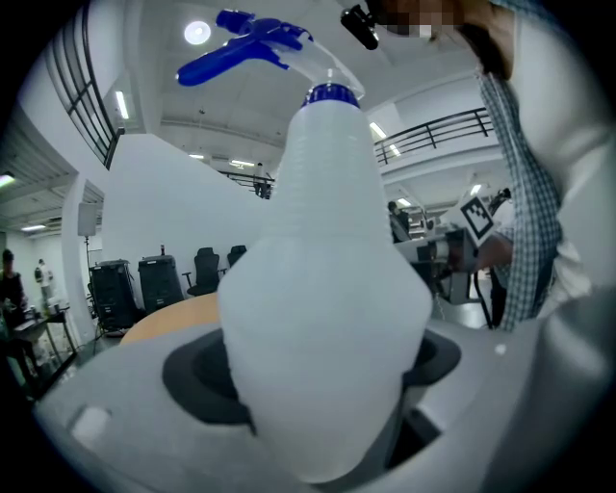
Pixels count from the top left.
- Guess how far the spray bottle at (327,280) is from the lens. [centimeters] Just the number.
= 9.3
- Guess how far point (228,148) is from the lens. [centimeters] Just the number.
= 455.4
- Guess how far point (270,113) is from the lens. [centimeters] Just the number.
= 352.8
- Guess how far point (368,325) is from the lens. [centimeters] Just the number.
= 9.1
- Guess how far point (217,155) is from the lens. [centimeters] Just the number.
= 463.9
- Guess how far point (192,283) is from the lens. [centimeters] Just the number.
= 211.3
